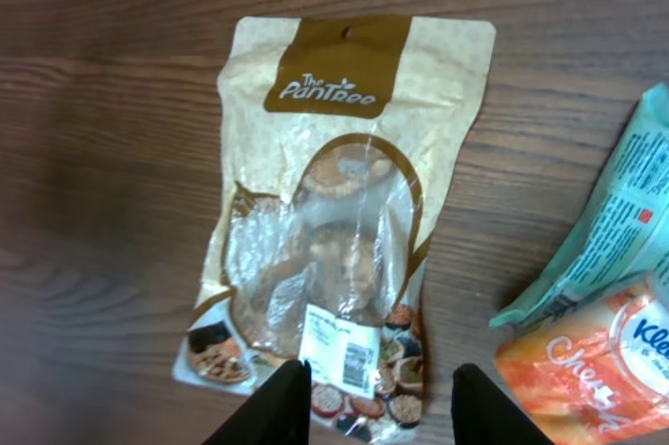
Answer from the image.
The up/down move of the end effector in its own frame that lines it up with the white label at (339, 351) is 8.7 cm down.
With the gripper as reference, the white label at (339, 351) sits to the left.
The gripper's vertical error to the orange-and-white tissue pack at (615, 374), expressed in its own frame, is 5.2 cm down.
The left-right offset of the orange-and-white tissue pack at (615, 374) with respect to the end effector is 8.8 cm to the right.
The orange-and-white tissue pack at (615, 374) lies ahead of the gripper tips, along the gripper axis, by 5.8 cm.
